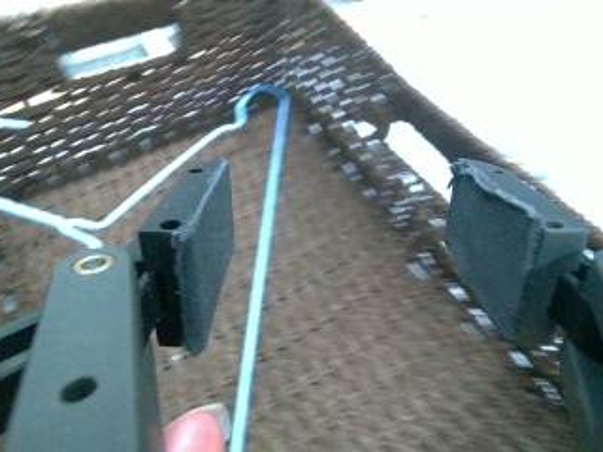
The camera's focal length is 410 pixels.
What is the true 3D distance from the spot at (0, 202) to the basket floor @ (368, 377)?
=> 286 millimeters
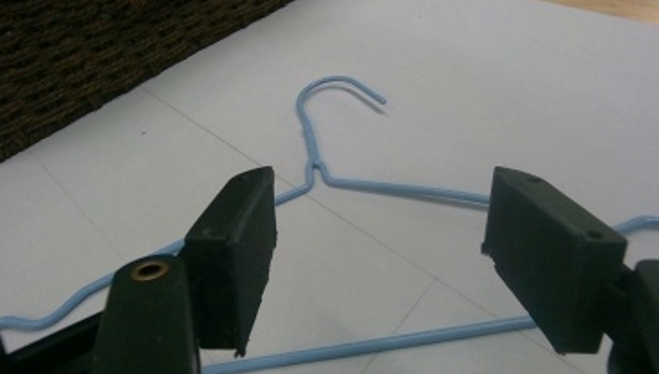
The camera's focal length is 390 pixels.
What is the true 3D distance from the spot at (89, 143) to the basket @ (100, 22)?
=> 89 millimeters
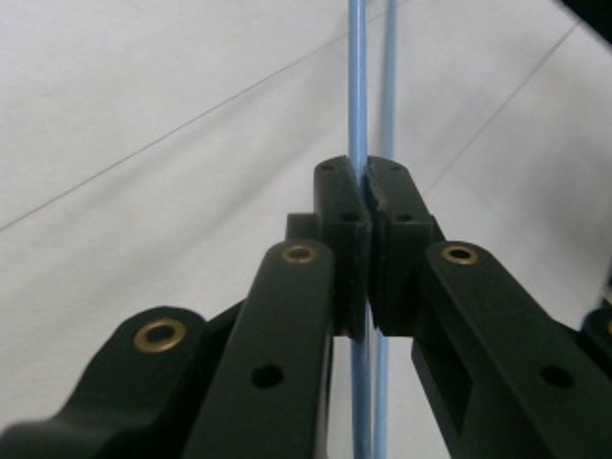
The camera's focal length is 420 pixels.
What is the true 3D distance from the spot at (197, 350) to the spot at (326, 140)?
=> 148 millimeters
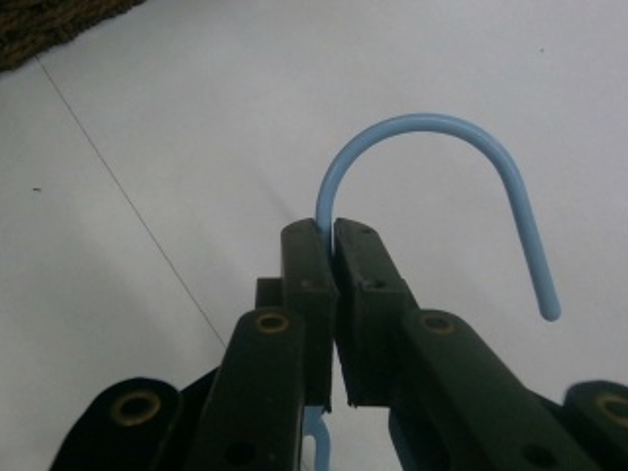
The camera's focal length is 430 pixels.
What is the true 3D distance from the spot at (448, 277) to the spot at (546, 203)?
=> 62 millimeters
